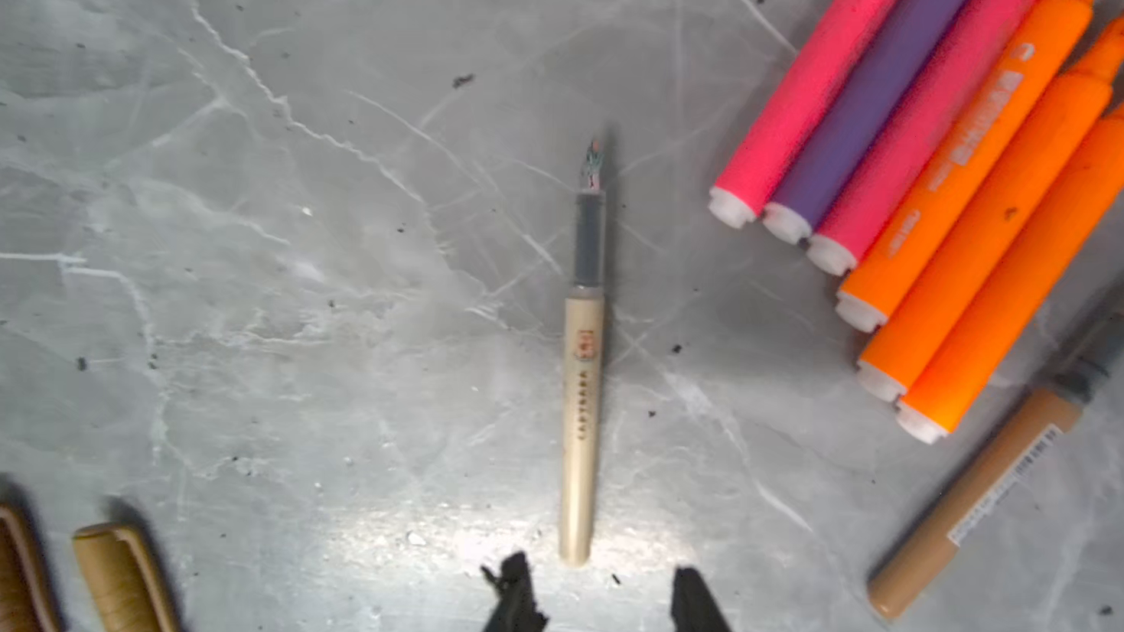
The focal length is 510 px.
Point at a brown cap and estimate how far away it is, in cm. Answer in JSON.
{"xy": [4, 574], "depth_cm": 17.5}
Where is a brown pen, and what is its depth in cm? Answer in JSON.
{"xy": [117, 564], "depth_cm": 17.2}
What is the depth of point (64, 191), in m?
0.18
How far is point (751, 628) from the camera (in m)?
0.17
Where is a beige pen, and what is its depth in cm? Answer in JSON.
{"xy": [586, 293], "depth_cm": 16.2}
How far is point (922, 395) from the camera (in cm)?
15.0
